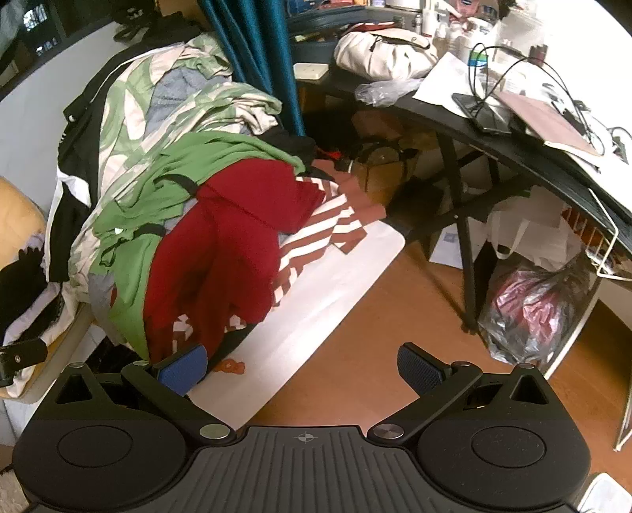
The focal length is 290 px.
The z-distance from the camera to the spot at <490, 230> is seven hundred thirty-seven millimetres.
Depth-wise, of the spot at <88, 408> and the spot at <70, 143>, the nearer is the spot at <88, 408>.
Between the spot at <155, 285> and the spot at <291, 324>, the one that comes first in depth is the spot at <155, 285>.
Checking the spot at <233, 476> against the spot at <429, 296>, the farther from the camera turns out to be the spot at <429, 296>.
